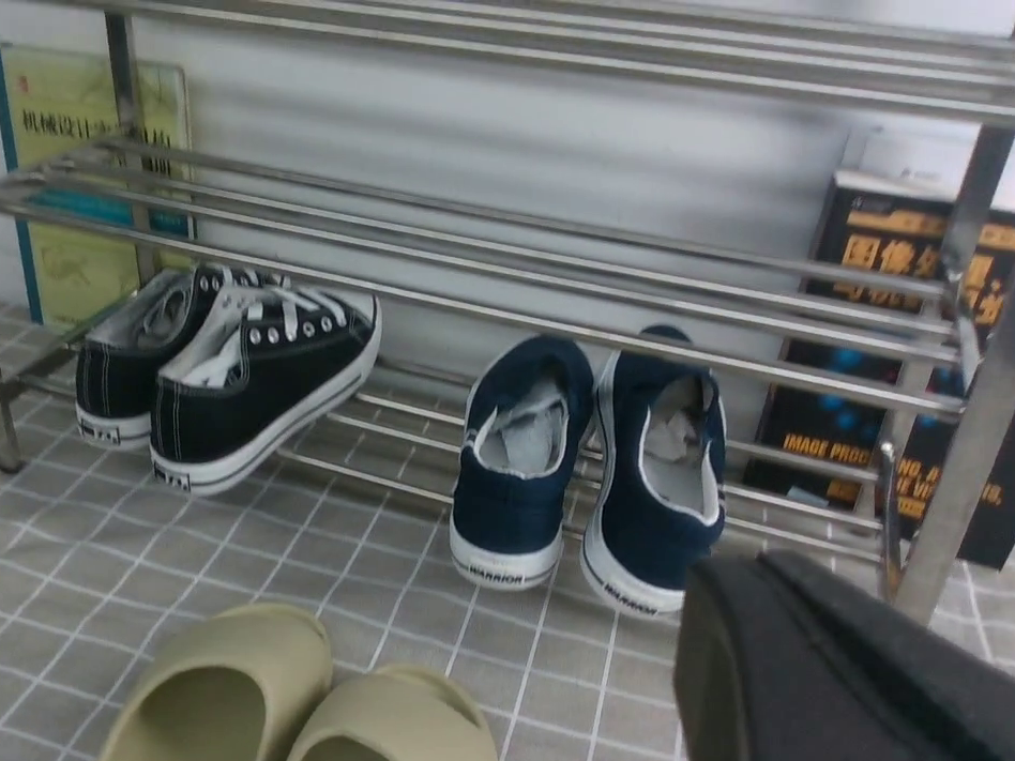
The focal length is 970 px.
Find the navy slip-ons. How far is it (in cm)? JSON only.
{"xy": [509, 499], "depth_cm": 55.9}
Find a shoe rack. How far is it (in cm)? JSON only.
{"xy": [429, 294], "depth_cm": 61.4}
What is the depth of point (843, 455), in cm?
72.4
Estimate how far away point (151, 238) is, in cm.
70.4
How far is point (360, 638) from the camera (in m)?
0.647
